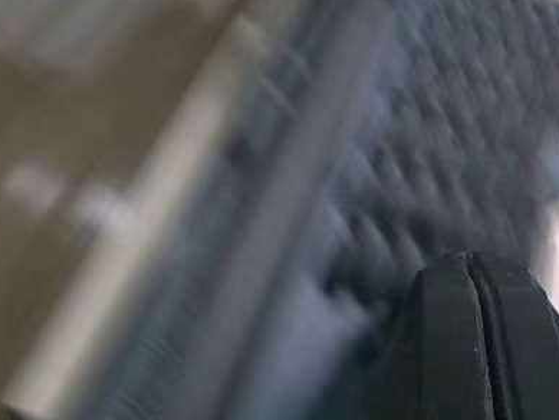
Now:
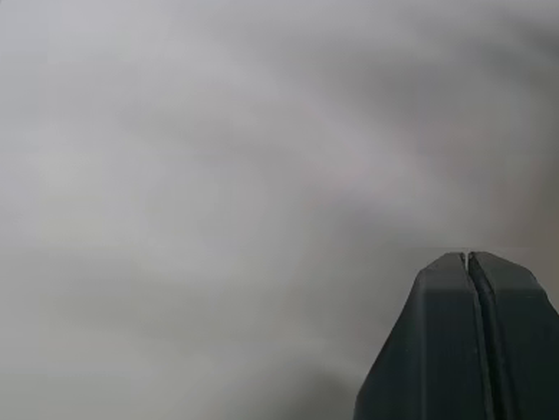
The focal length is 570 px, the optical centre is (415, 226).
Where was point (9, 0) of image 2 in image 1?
out of view
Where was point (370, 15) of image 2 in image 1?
out of view
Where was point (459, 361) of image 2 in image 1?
on the gripper
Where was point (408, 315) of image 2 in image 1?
on the gripper
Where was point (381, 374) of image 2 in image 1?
on the gripper
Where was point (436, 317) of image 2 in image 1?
on the gripper
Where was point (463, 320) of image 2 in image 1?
on the gripper
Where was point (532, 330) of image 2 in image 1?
on the gripper
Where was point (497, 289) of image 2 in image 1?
on the gripper
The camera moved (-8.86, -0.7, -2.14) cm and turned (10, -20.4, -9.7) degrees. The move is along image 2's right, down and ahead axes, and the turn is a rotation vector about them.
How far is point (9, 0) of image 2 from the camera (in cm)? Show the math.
Match in image 1: out of view, so can't triangulate
Estimated depth ≈ 19.1 cm
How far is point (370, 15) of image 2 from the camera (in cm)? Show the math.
Match in image 1: out of view, so can't triangulate
Estimated depth ≈ 20.4 cm
